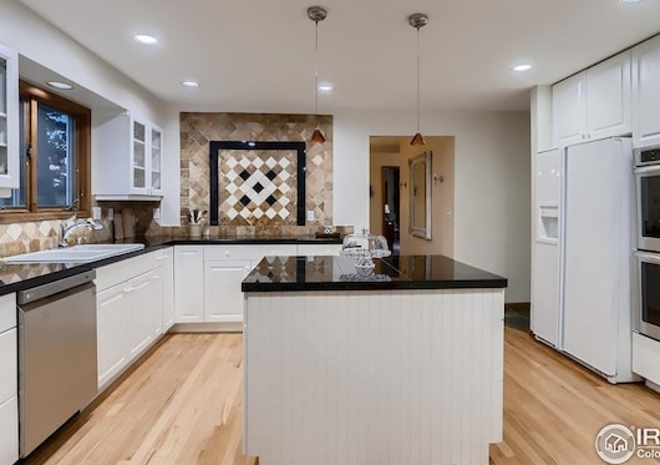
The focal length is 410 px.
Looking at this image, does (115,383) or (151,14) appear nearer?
(151,14)

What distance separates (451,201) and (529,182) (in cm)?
91

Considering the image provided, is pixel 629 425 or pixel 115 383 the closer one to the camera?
pixel 629 425

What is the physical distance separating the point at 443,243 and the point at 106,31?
398cm

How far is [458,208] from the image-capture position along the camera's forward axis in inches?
183

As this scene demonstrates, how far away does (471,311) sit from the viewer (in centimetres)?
185

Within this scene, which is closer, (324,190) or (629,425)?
(629,425)

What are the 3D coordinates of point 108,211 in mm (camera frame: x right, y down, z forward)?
(-2052, -201, 3949)

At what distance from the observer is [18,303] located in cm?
190

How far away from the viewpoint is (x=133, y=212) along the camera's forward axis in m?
4.41

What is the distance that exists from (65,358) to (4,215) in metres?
1.08

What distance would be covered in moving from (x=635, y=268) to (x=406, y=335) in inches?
76.7

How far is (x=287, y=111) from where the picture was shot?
4550 millimetres

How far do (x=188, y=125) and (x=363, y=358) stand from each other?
362cm

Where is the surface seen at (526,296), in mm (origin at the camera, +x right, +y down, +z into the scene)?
(2304, 742, 4744)

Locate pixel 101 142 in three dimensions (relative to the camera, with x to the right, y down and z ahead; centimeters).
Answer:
(-194, -77, 360)

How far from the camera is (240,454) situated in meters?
2.08

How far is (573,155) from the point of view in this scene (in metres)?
3.05

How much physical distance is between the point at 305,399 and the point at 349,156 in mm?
3230

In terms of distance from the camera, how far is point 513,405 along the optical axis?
251 cm

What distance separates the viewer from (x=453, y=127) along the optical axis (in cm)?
458

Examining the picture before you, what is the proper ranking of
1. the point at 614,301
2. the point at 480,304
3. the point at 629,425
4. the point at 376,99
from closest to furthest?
the point at 480,304 < the point at 629,425 < the point at 614,301 < the point at 376,99

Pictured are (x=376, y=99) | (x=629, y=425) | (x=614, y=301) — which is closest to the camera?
(x=629, y=425)
